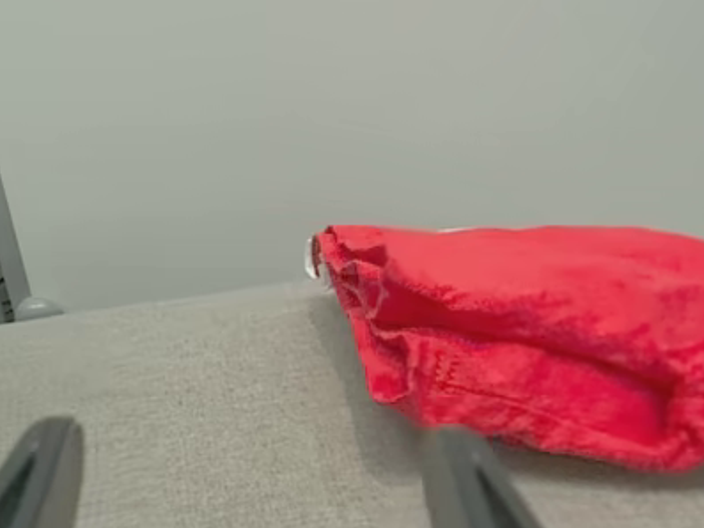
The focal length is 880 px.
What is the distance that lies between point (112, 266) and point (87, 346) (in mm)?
316

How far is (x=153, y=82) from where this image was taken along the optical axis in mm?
620

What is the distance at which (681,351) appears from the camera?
10.37 inches

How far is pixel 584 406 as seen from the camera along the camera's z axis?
0.849ft

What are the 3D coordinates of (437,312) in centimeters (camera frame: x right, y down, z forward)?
(2.5, 1.5, 26.5)

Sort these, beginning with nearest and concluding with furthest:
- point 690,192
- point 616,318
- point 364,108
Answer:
1. point 616,318
2. point 364,108
3. point 690,192

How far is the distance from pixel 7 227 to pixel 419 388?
485 millimetres

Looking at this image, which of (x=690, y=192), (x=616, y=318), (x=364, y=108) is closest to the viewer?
(x=616, y=318)

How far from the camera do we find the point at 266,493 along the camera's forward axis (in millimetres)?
254

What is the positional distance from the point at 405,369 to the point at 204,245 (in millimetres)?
440

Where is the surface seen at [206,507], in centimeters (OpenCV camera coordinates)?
(-4.4, 7.2, 24.8)

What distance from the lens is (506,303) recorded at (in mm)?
264

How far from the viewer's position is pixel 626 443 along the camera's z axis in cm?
25.3

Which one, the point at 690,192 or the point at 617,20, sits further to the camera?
the point at 690,192

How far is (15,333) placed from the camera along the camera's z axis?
380 millimetres

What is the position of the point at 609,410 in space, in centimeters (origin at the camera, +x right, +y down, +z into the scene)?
(7.6, 4.3, 25.9)

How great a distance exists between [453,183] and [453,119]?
49 mm

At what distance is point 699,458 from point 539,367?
51mm

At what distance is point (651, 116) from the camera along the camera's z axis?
0.70m

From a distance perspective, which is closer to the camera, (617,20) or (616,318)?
(616,318)

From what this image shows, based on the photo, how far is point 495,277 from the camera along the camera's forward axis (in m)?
0.27

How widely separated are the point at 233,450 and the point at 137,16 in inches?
16.27
